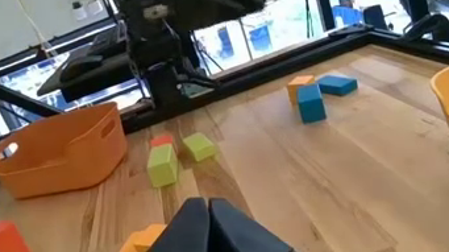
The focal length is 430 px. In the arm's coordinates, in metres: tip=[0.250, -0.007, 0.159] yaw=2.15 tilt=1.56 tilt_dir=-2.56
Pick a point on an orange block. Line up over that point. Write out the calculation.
Orange block: pixel (1, 239)
Where the gripper would land: below the picture
Gap right in the picture ~ -0.235 m
Gap up in the picture ~ 0.274 m
Picture right, in the arm's axes = (cos(yaw), sin(yaw)) = (cos(2.15), sin(2.15)) = (-0.547, 0.837)
Picture up, in the arm's axes = (-sin(yaw), cos(yaw)) = (-0.837, -0.547)
Move = gap right * picture right + gap up * picture up = -0.235 * (-0.547, 0.837) + 0.274 * (-0.837, -0.547) = (-0.101, -0.347) m
New position = tip + move = (0.250, -0.007) + (-0.101, -0.347) = (0.149, -0.354) m
Distance to move = sqrt((-0.101)**2 + (-0.347)**2) = 0.361 m
Lined up before the move (within 0.02 m)? 0.361 >= 0.02, so no
